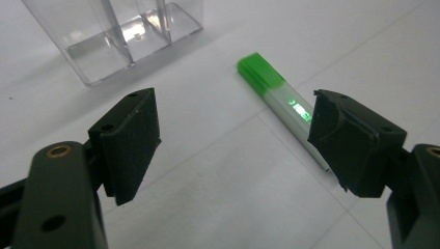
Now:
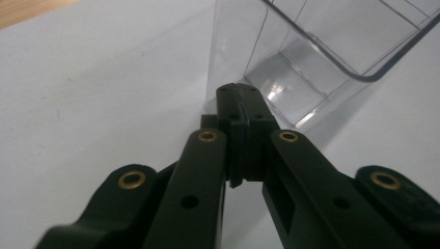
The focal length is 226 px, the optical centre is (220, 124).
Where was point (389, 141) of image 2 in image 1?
[329, 15]
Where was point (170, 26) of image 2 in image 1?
out of view
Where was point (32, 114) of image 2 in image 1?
out of view
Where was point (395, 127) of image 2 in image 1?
[335, 9]
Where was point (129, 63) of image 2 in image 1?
out of view
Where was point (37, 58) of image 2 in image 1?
out of view
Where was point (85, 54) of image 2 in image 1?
out of view
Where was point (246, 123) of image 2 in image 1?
moved
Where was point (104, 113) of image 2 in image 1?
out of view
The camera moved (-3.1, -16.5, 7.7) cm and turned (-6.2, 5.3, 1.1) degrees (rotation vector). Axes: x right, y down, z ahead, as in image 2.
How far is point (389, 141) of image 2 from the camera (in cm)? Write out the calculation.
Same point in image 1: (329, 15)
Lens distortion: small
Without the rotation = (329, 15) rotated by (6.2, -5.3, -1.1) degrees = (308, -14)
Parallax in y = -14 - 141 = -155 px
Pixels from centre = -14 - 124 = -138 px
Depth = (focal length * move down - pixels from centre * move ahead) / parallax = (226 * (-16.5) - (-138) * 7.7) / (-155) = (-3729 - (-1062.6)) / (-155) = -2666.4 / (-155) = 17.2 cm
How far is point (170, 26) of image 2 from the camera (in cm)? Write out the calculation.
Same point in image 1: out of view, so can't triangulate
Depth ~ 18.9 cm
